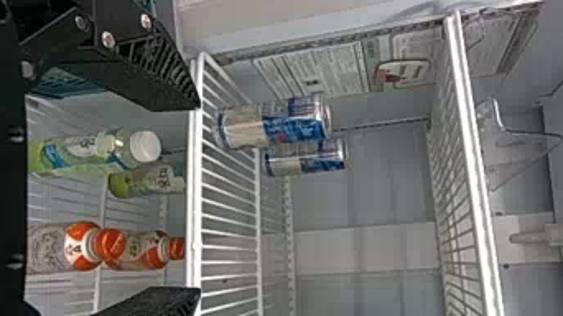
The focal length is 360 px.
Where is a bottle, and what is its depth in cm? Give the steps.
Position in the image: (84, 157)
Opposite edges: (91, 134), (97, 177)
Apparent size = √((97 - 91)² + (177 - 134)²) = 43 px
Physical size ≈ 6.0 cm
Distance = focal length · physical size / apparent size = 360 · 6.0 / 43 = 50.2 cm
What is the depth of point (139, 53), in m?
0.128
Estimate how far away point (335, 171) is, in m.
0.717
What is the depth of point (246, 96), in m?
0.534
